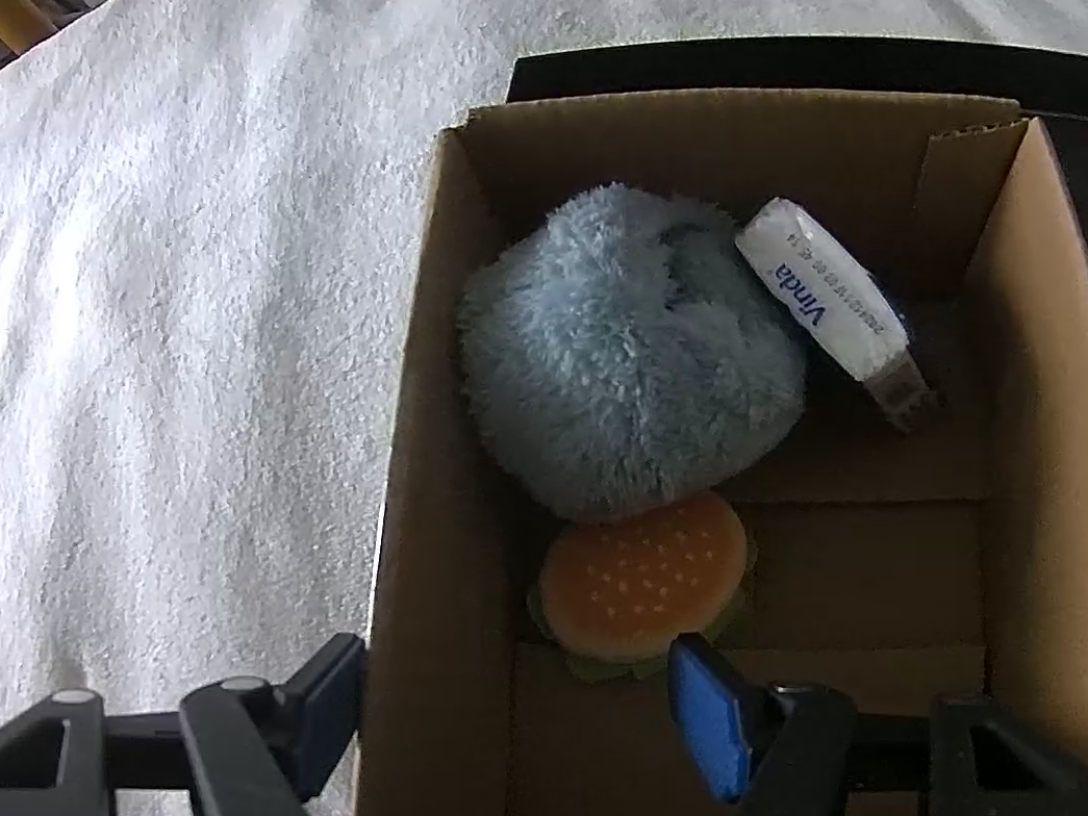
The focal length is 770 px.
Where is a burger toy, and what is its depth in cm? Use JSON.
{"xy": [643, 572], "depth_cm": 18.8}
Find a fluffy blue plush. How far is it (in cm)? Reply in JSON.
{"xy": [622, 375], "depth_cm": 14.9}
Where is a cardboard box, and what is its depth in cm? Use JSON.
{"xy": [1049, 353], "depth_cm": 14.2}
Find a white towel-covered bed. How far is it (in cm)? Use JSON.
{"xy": [111, 239], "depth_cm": 36.4}
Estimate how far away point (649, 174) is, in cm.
18.2
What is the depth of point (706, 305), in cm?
15.9
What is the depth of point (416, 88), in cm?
33.2
